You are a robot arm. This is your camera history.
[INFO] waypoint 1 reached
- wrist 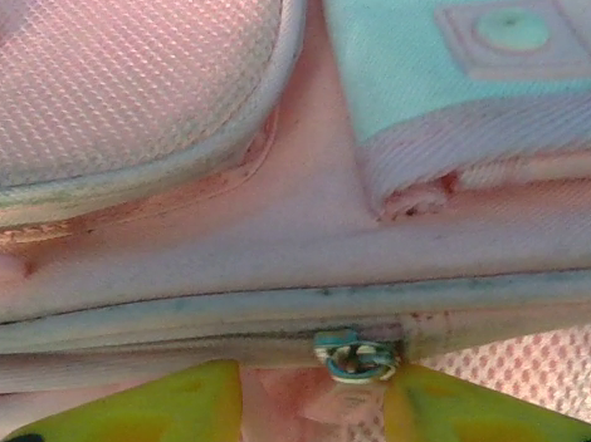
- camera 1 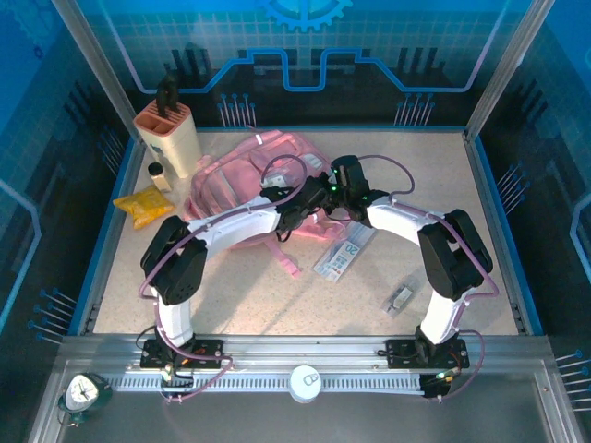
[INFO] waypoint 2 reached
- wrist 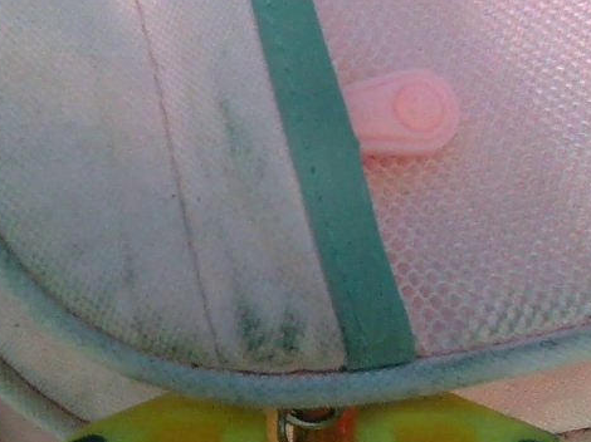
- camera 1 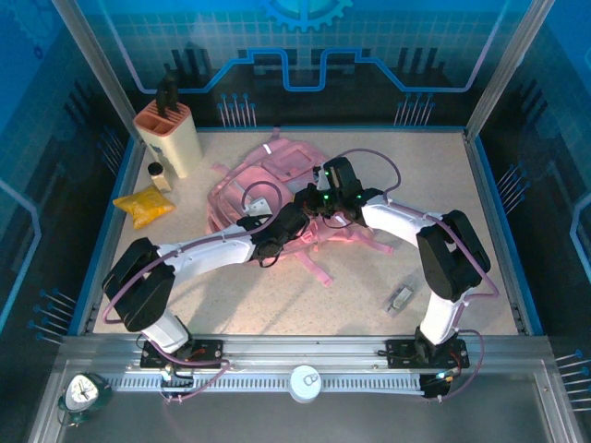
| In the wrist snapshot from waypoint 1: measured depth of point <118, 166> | 0.08 m |
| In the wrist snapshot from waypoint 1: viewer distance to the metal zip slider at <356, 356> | 0.08 m |
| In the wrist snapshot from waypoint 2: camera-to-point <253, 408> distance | 0.07 m |
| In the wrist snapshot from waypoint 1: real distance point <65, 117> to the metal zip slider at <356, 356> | 0.07 m |
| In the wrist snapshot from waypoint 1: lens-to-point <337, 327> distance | 0.09 m |
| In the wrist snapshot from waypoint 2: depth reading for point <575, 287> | 0.07 m |
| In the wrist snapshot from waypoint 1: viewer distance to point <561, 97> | 0.07 m |
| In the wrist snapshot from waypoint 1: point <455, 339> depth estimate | 0.09 m |
